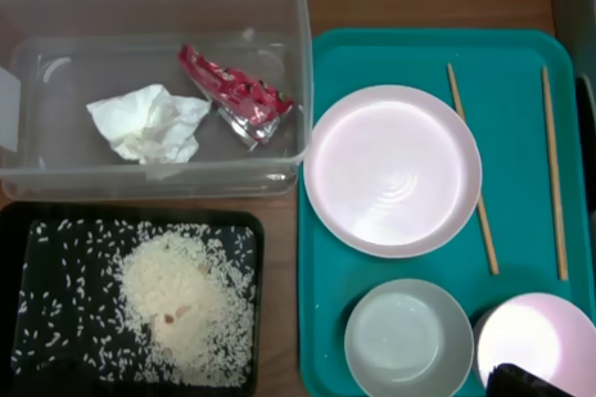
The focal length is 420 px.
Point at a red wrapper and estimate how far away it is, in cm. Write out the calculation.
Position in the image: (235, 90)
Opposite edges: (180, 52), (276, 128)
Size in pixels = √((276 - 180)² + (128 - 52)²) = 122 px
Real size ≈ 13.1 cm
Depth = focal length · real size / size in pixels = 420 · 13.1 / 122 = 45.1 cm
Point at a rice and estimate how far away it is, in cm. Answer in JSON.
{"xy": [184, 302], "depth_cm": 42.9}
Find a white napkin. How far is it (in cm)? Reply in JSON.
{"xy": [145, 122], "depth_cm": 42.0}
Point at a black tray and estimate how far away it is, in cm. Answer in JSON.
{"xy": [4, 360], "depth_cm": 41.6}
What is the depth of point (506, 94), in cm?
47.4
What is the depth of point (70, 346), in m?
0.42
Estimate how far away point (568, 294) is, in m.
0.44
